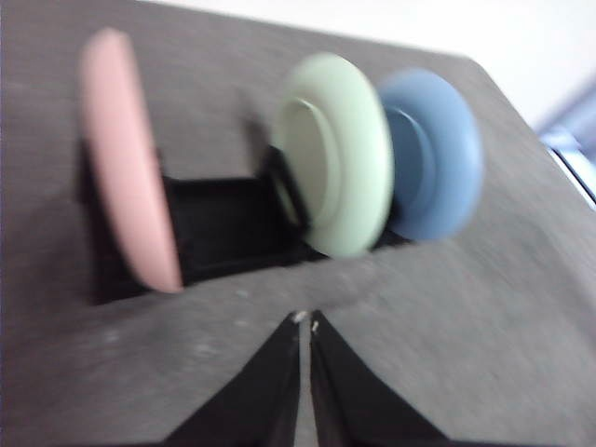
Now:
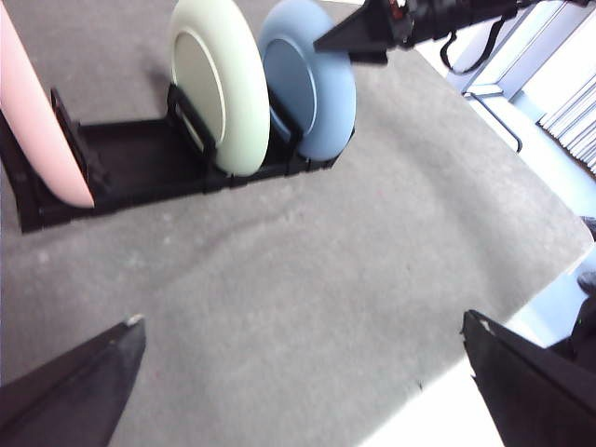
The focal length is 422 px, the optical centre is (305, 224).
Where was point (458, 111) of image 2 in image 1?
[555, 184]
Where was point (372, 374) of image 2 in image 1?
out of view
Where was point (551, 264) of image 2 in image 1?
out of view
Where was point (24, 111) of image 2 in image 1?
[126, 206]
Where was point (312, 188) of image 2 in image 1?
[396, 267]
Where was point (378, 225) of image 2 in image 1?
[465, 319]
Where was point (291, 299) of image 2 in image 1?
hidden
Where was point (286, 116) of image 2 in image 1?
hidden
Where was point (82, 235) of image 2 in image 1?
[155, 309]
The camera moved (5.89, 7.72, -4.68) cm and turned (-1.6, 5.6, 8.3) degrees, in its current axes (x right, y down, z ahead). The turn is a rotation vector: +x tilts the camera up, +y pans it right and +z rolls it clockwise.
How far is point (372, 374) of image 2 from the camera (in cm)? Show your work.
Match in image 1: out of view, so can't triangulate
Estimated depth ≈ 45.7 cm
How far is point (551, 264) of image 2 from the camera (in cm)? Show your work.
Match in image 1: out of view, so can't triangulate
Estimated depth ≈ 74.2 cm
